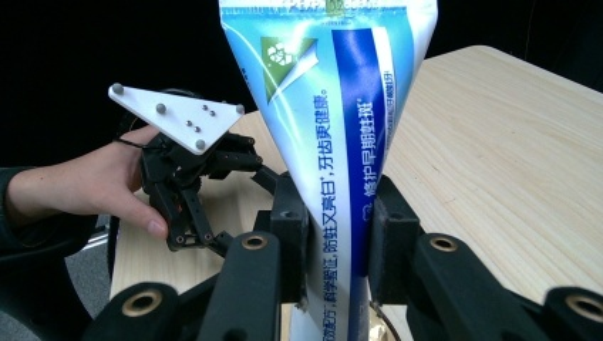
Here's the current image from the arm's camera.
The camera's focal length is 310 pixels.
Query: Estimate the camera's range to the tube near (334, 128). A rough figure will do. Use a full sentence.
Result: Judging by eye, the tube near (334, 128) is 8 cm from the camera.
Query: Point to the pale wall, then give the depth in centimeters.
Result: I'd need a view that shows the pale wall, and this one doesn't.
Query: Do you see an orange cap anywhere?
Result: No
